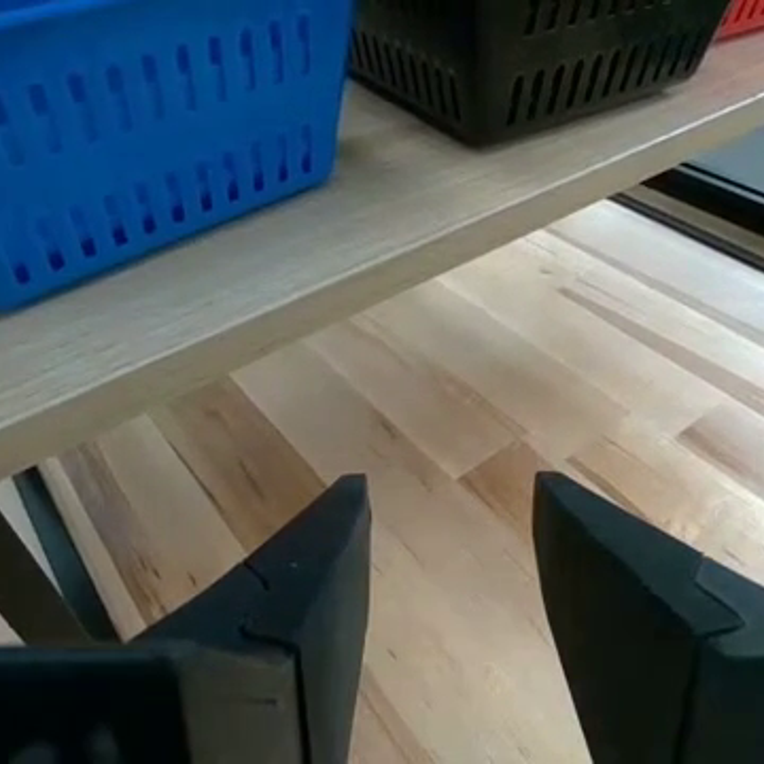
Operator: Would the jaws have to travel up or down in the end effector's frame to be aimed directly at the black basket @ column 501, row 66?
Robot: Shift up.
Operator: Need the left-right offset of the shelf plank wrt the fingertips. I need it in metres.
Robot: Should be 0.082 m to the left.
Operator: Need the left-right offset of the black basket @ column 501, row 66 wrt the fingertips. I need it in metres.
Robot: Should be 0.016 m to the right.
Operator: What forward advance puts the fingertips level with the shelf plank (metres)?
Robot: 0.030 m or so.
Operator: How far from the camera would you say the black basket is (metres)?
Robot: Somewhere near 0.175 m.
